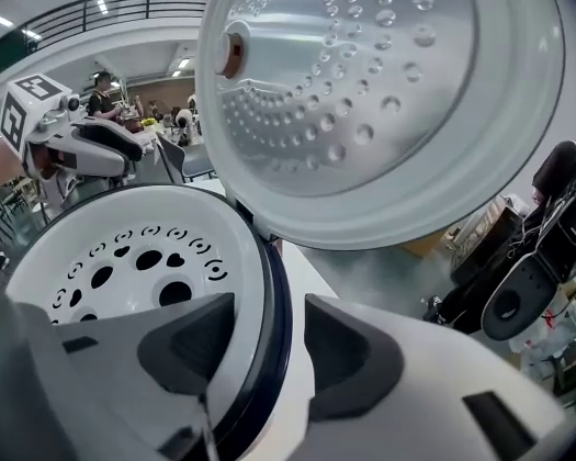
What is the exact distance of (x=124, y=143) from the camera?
128 millimetres

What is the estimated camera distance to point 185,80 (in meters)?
4.354

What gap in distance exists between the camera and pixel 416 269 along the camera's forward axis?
145.3 centimetres

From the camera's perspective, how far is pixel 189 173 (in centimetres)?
126.9

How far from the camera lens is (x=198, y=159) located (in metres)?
1.494

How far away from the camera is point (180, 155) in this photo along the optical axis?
3.596ft

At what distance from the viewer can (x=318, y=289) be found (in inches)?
14.21
